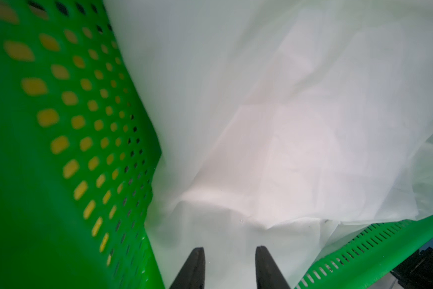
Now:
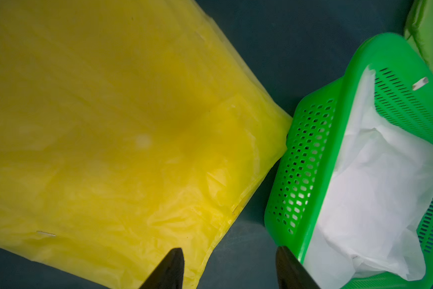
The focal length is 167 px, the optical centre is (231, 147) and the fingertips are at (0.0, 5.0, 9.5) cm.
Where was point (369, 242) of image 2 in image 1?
[349, 206]
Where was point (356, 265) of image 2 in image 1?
[327, 234]
